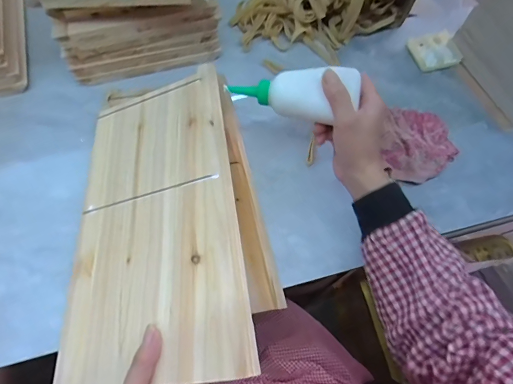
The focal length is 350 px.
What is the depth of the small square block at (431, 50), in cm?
59.4
